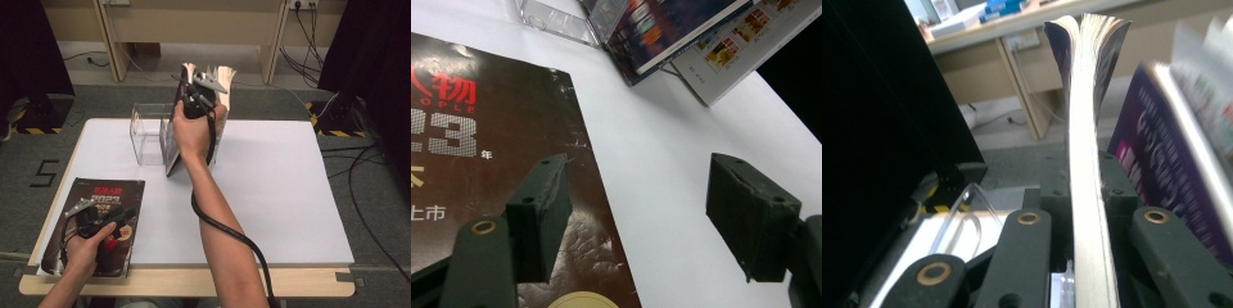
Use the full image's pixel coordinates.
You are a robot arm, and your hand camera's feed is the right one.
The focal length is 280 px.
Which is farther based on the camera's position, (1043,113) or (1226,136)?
(1043,113)

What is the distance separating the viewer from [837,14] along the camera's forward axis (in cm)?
109.6

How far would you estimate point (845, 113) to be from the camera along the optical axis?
122.5 centimetres

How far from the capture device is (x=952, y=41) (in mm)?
1514

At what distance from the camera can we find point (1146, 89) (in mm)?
184

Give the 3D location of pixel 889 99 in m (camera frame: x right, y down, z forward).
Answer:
(-0.621, -0.248, 1.320)

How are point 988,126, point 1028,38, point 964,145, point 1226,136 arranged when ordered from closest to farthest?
point 1226,136 < point 1028,38 < point 964,145 < point 988,126

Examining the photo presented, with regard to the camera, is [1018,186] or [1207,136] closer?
[1207,136]

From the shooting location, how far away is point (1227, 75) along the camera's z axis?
11.7cm

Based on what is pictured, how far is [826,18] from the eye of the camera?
3.634 feet

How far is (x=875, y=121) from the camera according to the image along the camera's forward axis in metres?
1.344

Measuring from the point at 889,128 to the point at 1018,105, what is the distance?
1.082 meters

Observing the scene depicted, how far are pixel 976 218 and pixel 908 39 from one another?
1145 mm

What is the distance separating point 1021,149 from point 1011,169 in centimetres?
18.9

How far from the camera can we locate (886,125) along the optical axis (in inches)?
54.99

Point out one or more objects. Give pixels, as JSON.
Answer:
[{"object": "magazine", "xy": [1088, 128]}]

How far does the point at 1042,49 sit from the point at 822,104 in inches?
38.33

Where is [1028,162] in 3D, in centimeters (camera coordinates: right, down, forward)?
(0.8, 4.9, 165.4)
